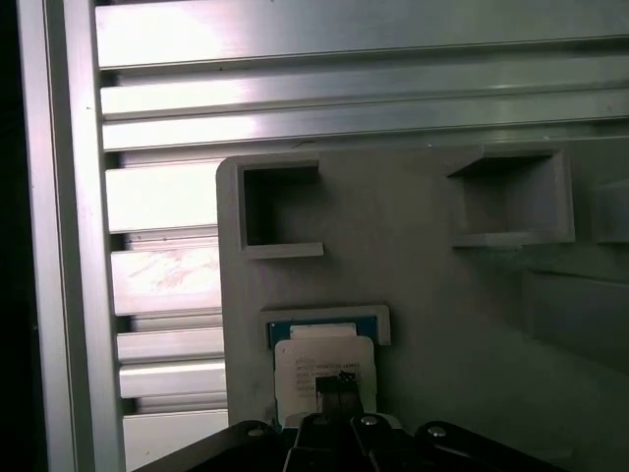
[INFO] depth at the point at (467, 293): 18.2 centimeters.
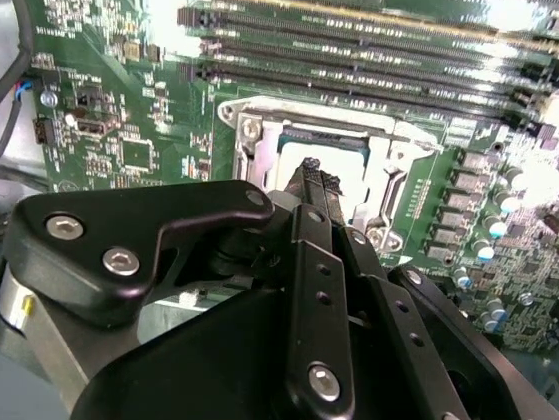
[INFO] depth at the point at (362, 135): 18.1 centimeters.
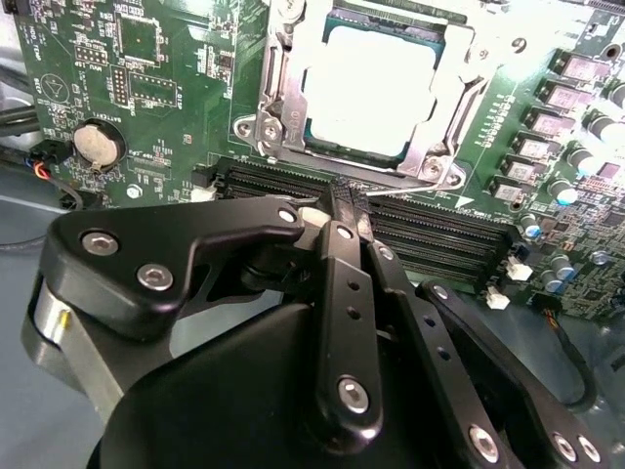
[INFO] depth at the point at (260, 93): 15.3 centimeters.
